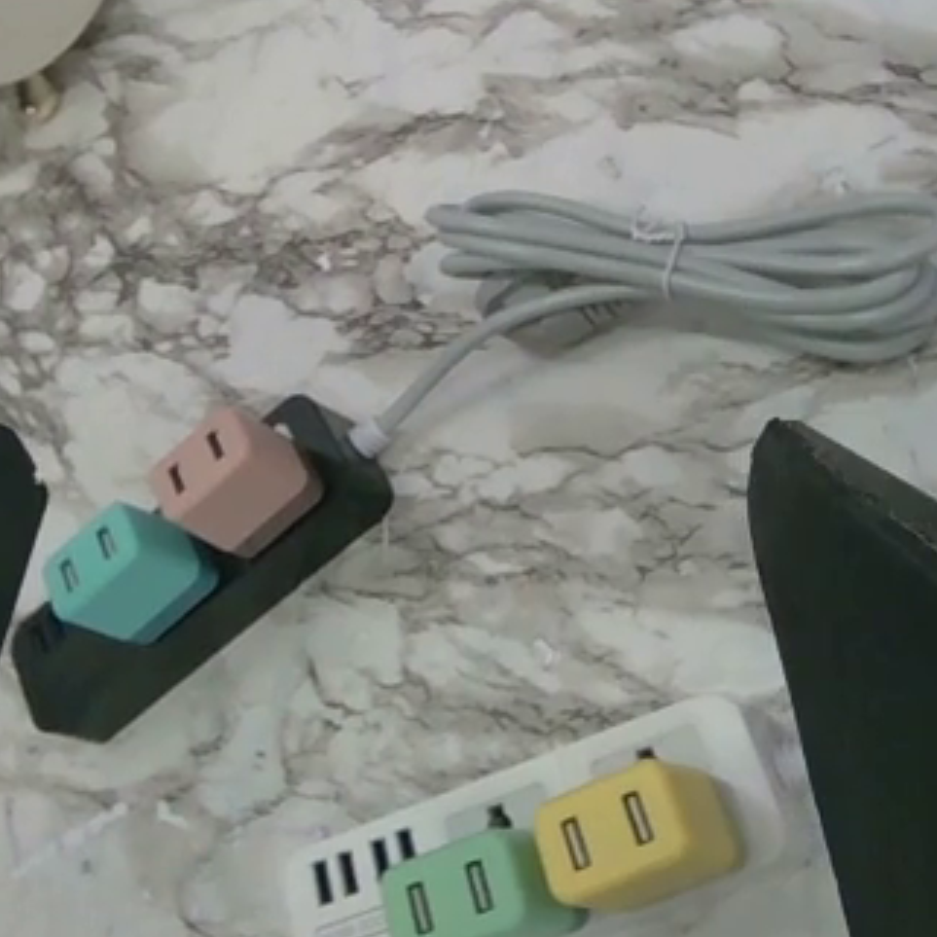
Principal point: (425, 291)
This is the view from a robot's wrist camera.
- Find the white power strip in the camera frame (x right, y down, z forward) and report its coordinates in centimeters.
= (8.2, 12.2, 35.8)
